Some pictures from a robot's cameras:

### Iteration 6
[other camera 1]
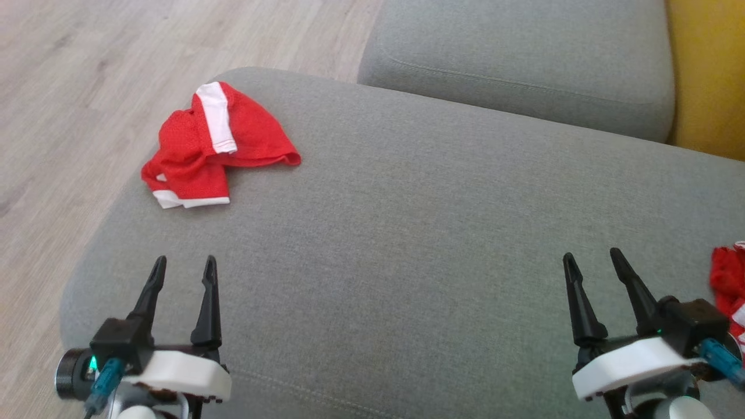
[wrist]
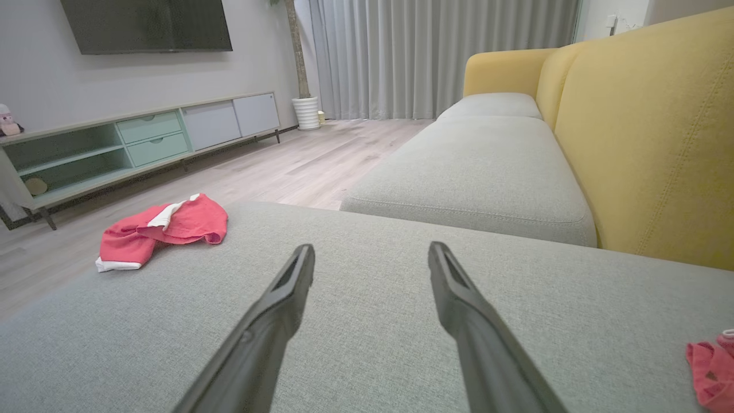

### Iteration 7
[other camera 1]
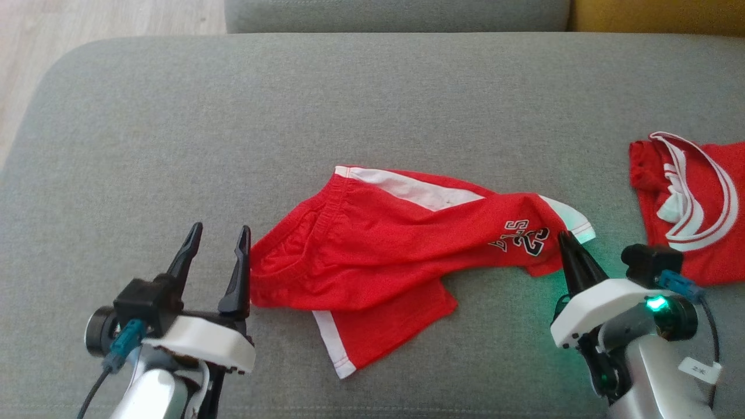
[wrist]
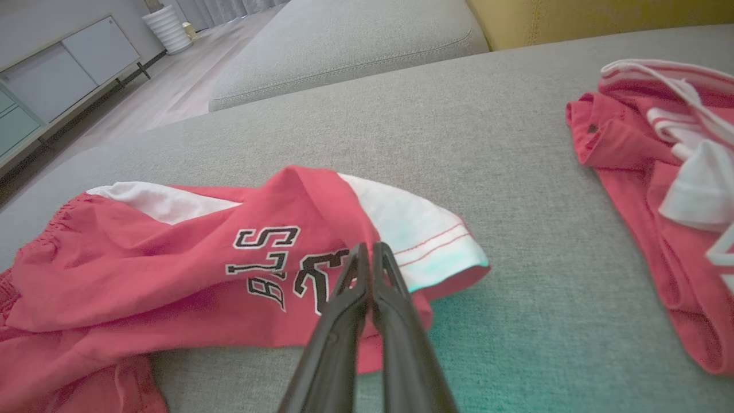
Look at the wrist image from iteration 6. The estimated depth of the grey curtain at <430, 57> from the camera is 3.3 m.
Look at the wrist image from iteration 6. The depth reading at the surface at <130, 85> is 2.0 m.
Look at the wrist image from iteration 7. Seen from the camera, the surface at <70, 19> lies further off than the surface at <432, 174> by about 1.9 m.
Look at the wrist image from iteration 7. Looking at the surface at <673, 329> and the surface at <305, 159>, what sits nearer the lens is the surface at <673, 329>.
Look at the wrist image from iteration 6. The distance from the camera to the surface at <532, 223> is 0.5 m.
